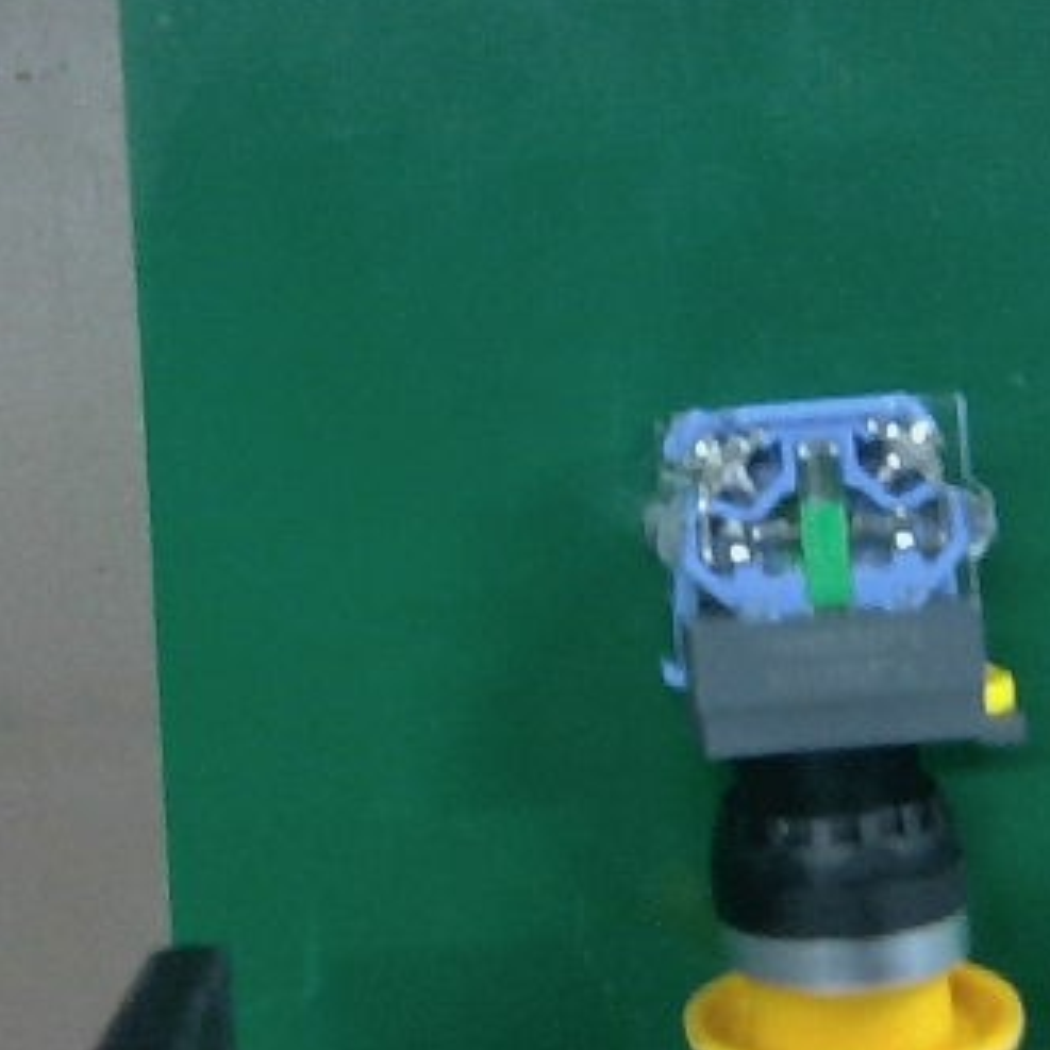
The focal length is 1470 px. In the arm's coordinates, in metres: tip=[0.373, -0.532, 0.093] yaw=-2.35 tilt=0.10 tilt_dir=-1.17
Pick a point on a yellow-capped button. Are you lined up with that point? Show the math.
Yellow-capped button: pixel (825, 729)
Spot straight below the gripper: (658, 917)
Gap right in the image ≈ 0.017 m
Gap up in the image ≈ 0.027 m
Image right, in the arm's axes = (cos(yaw), sin(yaw)) = (cos(-2.35), sin(-2.35)) = (-0.703, -0.711)
Image up, in the arm's axes = (-sin(yaw), cos(yaw)) = (0.711, -0.703)
Move = gap right × image right + gap up × image up = 0.017 × (-0.703, -0.711) + 0.027 × (0.711, -0.703) = (0.007, -0.031) m
Goal = tip + move = (0.373, -0.532) + (0.007, -0.031) = (0.380, -0.563) m
Length of the move = √(0.007² + (-0.031)²) = 0.032 m
Lined up (within 0.02 m)? 0.032 ≥ 0.02, so no
